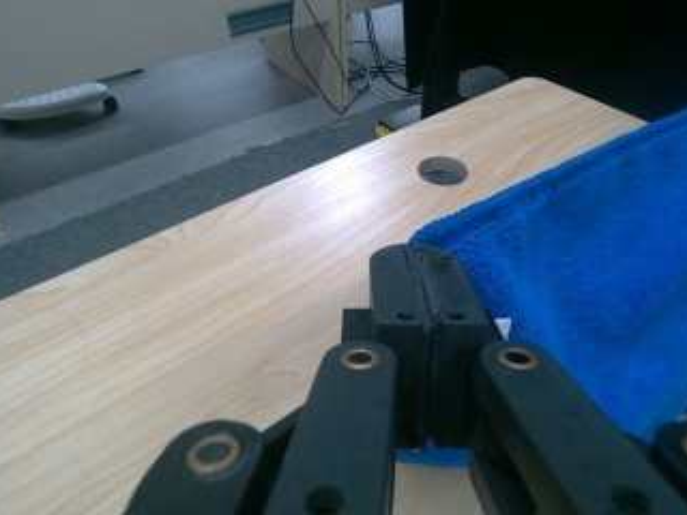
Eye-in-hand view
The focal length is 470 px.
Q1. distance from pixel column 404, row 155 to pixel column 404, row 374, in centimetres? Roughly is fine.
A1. 42 cm.

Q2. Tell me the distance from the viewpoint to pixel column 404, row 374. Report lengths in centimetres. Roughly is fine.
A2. 8 cm.

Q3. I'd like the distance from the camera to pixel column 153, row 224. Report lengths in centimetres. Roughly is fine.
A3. 129 cm.

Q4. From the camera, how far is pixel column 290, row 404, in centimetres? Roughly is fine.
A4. 29 cm.

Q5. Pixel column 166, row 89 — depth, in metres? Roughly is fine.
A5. 1.85 m.

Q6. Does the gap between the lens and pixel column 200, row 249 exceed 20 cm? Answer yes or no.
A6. Yes.

